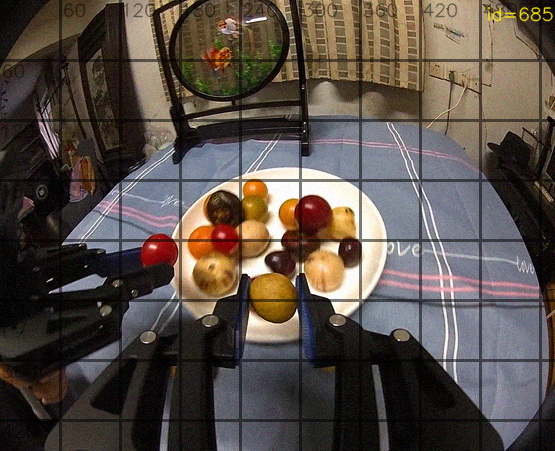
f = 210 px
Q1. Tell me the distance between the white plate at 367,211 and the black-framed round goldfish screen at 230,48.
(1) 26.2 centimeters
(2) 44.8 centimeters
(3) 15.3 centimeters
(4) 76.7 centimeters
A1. 2

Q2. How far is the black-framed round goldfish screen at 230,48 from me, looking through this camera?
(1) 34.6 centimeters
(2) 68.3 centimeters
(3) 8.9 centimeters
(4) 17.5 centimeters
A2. 1

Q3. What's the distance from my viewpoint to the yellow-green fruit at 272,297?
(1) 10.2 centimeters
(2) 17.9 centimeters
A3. 1

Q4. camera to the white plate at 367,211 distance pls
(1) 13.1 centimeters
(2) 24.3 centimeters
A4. 2

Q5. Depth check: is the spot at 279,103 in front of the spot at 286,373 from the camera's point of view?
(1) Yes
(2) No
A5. 2

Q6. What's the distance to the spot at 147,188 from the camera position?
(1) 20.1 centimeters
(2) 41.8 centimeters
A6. 2

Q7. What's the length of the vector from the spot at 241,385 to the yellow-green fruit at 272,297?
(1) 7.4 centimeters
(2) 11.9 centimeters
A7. 2

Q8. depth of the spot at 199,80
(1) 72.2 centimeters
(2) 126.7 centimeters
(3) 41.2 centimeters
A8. 3

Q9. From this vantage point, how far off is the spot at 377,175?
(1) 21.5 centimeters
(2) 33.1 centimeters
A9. 2

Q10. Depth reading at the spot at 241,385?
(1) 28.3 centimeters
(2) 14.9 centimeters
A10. 2

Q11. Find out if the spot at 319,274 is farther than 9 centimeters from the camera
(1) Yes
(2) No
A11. 1

